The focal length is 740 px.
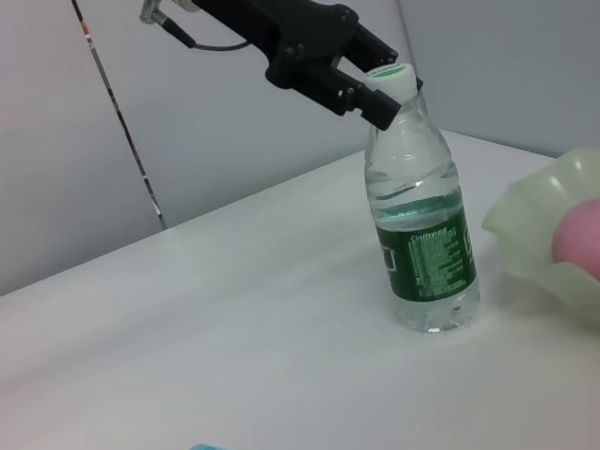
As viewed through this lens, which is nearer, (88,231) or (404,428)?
(404,428)

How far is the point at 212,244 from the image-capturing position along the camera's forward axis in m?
0.767

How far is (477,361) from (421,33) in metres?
0.507

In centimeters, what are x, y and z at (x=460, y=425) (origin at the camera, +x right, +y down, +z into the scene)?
(8.8, 11.0, 40.7)

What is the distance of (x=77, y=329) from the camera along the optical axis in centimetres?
67.2

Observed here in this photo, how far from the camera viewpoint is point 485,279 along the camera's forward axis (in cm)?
53.9

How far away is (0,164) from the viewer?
811mm

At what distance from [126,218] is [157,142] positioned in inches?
3.86

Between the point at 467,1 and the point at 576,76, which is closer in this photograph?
the point at 576,76

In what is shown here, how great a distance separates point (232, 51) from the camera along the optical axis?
849 millimetres

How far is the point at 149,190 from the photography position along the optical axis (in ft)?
2.874

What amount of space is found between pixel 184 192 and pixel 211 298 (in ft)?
0.874

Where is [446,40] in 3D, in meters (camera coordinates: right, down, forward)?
(0.163, -0.205, 0.814)

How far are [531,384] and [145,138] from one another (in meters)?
0.567

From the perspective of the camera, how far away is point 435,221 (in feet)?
1.463

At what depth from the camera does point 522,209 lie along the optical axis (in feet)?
1.711

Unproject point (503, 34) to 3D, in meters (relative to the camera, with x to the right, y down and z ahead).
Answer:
(0.200, -0.188, 0.722)

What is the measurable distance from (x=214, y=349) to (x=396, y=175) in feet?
0.698

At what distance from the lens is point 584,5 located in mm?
609

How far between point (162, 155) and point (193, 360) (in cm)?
36.6

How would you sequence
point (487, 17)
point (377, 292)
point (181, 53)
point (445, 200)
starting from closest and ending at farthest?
point (445, 200) < point (377, 292) < point (487, 17) < point (181, 53)

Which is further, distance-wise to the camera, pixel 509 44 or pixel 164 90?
pixel 164 90

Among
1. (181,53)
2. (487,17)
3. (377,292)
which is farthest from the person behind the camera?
(181,53)
